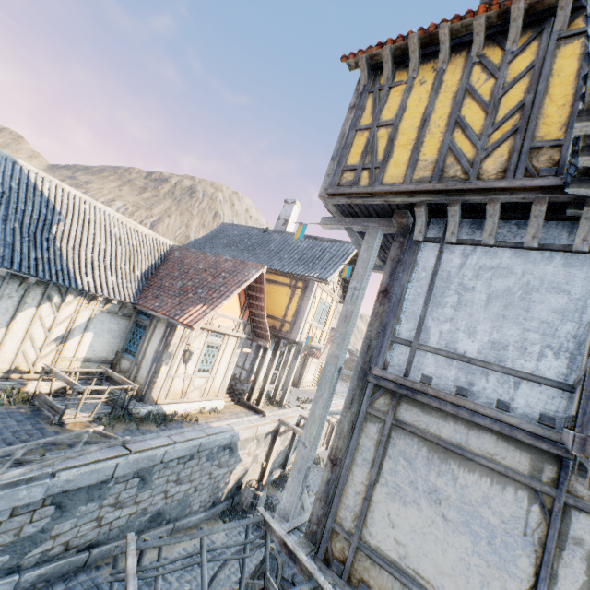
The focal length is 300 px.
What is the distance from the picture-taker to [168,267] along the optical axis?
41.7ft

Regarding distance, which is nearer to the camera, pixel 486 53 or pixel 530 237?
pixel 530 237

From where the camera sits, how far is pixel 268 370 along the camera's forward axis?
14.9m

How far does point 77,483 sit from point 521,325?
870cm

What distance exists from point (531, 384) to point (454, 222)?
2.52m

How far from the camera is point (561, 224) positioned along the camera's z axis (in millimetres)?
4078

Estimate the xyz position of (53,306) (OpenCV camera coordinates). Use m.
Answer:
(-7.27, 0.35, 8.90)

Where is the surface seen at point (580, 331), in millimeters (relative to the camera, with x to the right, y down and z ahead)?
(3533, 451, 3652)

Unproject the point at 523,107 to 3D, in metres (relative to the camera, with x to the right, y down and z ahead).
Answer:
(3.30, -2.71, 4.26)

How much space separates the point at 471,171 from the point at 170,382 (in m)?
10.5

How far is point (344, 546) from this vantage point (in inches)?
172

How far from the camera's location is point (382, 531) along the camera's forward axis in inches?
164

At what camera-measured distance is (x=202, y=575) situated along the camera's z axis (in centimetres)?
370

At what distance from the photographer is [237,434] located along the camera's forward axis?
1122 cm

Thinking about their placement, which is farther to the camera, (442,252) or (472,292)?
(442,252)

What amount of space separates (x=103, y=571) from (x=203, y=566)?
18.1 ft

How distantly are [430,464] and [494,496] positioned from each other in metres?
0.76

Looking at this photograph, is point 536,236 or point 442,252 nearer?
point 536,236

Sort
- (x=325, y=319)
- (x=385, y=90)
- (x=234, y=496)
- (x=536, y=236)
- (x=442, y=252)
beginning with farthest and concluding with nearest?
(x=325, y=319), (x=234, y=496), (x=385, y=90), (x=442, y=252), (x=536, y=236)

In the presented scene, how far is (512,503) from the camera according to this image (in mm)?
3531

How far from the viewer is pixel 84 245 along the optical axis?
10.0 metres

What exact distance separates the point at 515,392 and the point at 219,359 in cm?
1074

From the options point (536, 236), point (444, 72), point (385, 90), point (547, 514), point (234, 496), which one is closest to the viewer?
point (547, 514)
